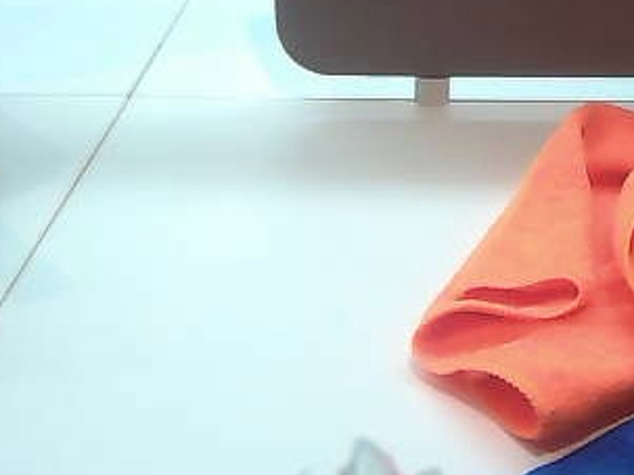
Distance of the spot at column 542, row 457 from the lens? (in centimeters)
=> 33.8 centimeters
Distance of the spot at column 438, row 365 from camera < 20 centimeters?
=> No
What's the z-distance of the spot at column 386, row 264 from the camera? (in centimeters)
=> 45.3 centimeters
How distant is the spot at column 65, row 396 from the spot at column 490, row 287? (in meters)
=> 0.174 meters
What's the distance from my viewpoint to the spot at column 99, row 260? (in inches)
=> 18.3 inches
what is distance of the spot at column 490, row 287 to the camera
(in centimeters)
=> 40.1 centimeters
